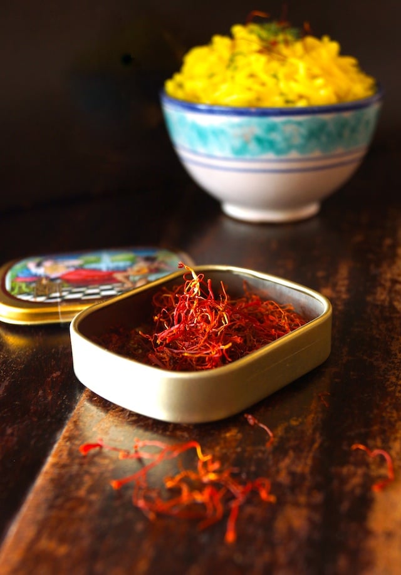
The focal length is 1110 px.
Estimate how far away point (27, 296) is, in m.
0.543
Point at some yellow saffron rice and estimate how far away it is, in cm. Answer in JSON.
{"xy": [270, 71], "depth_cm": 61.1}
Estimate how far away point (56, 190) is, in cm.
69.5
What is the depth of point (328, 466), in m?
0.432
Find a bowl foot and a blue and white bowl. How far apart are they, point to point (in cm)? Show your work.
Bowl foot: at (271, 213), depth ≈ 66.0 cm
Blue and white bowl: at (272, 153), depth ≈ 62.3 cm
Gap in the image plane ≈ 3.1 cm
Depth gap = 66.0 − 62.3 = 3.7 cm
Total distance = √(gap in the image plane² + depth gap²) = √(3.1² + 3.7²) = 4.8 cm
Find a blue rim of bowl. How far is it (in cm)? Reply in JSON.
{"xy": [271, 110], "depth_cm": 60.6}
